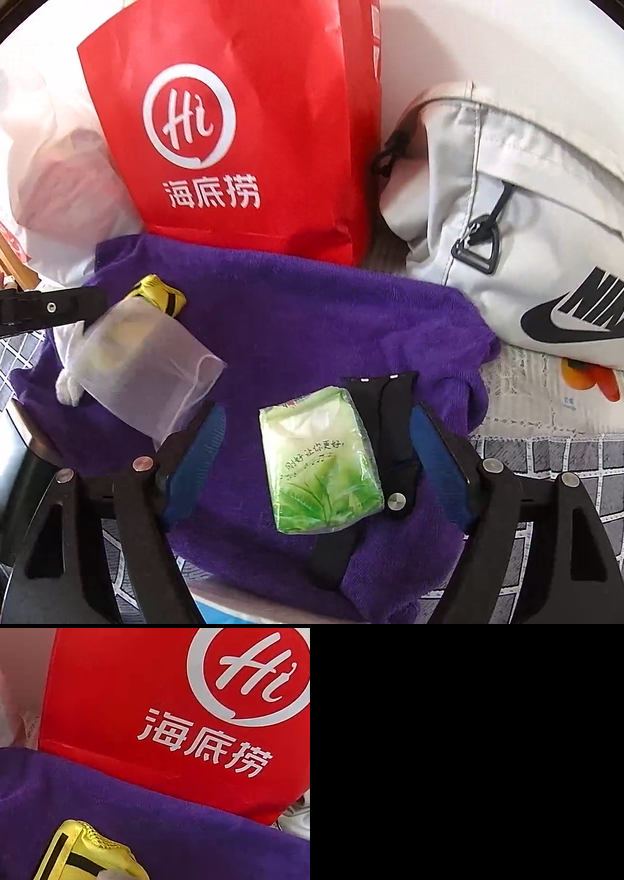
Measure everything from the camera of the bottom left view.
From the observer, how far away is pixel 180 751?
20.2 cm

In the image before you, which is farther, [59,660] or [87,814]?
[87,814]

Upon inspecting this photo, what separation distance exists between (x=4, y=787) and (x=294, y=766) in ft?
0.695

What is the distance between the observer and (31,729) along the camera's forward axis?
0.704 ft

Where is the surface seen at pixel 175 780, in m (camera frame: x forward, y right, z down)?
(0.219, 0.016, 0.020)

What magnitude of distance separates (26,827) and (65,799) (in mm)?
36

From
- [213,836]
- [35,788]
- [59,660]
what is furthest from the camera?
[213,836]

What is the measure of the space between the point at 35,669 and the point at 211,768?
184mm

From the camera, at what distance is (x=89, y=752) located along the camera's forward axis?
204mm

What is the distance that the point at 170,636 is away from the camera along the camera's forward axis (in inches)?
5.88

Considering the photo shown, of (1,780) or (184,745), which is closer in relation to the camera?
(1,780)

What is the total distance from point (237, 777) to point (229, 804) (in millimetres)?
31

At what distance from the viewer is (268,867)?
252mm

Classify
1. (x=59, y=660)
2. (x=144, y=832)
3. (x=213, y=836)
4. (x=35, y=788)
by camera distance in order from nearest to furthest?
(x=59, y=660) → (x=35, y=788) → (x=144, y=832) → (x=213, y=836)

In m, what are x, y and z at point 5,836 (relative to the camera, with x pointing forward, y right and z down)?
(0.152, -0.090, 0.045)

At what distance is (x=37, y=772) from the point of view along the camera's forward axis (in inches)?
7.41

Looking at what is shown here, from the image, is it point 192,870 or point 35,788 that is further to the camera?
point 192,870

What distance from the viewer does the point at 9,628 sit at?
0.225 metres

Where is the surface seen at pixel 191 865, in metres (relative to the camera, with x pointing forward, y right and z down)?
(0.217, 0.030, 0.088)

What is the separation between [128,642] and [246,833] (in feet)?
0.606

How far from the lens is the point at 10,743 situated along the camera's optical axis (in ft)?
0.652

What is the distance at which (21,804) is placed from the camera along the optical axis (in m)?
0.169

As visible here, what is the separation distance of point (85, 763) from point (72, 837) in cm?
5.6
